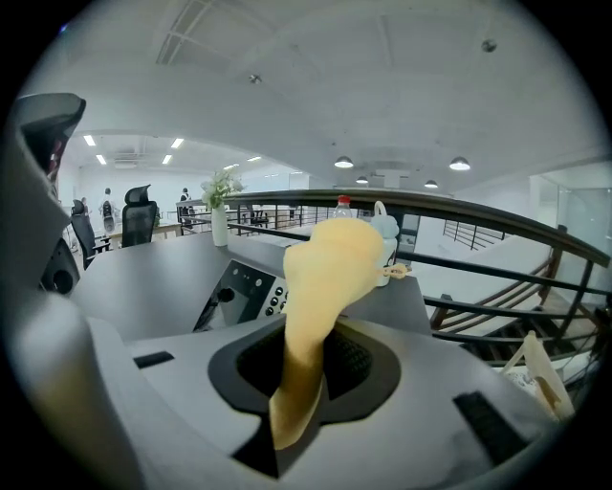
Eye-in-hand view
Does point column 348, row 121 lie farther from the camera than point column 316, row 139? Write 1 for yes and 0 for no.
0
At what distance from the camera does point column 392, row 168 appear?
4.54 meters
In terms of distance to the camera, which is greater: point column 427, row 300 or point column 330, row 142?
point column 330, row 142
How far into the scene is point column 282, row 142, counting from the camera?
3.08 meters
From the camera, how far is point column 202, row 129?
1.80 meters
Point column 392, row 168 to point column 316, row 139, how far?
2.94 meters
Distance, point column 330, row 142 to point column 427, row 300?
4.76 meters
